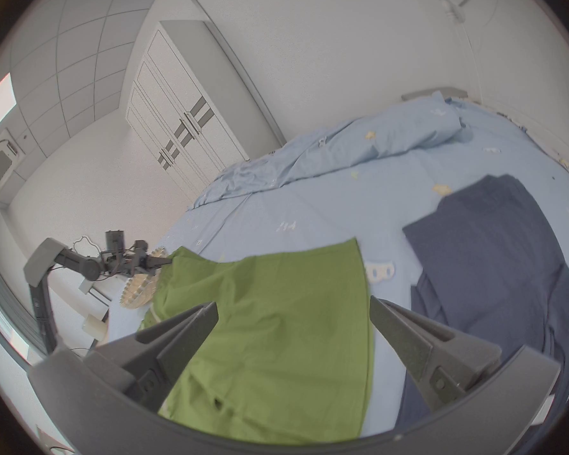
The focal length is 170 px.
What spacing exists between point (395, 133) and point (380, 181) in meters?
0.178

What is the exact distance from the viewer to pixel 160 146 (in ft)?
5.281

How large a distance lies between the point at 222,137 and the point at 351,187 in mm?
1262

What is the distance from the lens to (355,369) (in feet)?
0.428

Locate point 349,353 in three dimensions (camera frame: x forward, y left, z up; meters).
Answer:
(0.146, -0.069, -0.137)

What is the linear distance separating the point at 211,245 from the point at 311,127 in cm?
136.8

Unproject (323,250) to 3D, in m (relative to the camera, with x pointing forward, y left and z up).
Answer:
(0.275, -0.065, -0.038)

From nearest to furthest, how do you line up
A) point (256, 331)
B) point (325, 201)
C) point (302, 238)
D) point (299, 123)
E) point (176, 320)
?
1. point (176, 320)
2. point (256, 331)
3. point (302, 238)
4. point (325, 201)
5. point (299, 123)

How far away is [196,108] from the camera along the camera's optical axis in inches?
42.37

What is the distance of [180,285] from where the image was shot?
32.9 centimetres

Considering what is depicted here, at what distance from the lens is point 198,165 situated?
5.256 ft

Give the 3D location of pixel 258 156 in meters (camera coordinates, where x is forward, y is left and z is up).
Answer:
(1.366, 0.226, 0.618)

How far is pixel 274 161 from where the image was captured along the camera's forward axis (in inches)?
26.74

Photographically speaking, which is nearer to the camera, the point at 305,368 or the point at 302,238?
the point at 305,368

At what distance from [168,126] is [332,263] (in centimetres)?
199.6

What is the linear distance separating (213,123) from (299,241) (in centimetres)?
133.1

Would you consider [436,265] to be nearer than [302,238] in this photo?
Yes

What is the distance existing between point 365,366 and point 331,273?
0.131 metres

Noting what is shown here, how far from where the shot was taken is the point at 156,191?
194.2cm

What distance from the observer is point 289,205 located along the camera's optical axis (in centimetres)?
45.4

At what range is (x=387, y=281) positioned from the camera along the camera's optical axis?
18.7 centimetres

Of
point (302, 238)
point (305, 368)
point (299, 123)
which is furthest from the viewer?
point (299, 123)

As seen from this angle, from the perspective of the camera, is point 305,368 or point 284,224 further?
point 284,224
